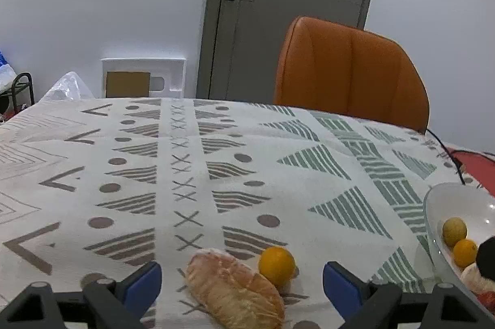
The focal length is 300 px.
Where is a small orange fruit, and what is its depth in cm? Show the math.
Pixel: (277, 264)
Edges: (262, 252), (292, 277)
Apparent size = √((292 - 262)² + (277 - 252)²) = 39 px
True size ≈ 2.5 cm
Depth = focal length · true size / apparent size = 300 · 2.5 / 39 = 19.2 cm
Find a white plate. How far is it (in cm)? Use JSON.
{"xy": [486, 215], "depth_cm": 25.4}
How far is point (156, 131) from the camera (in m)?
0.331
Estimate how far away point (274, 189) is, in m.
0.265
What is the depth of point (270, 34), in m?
1.441
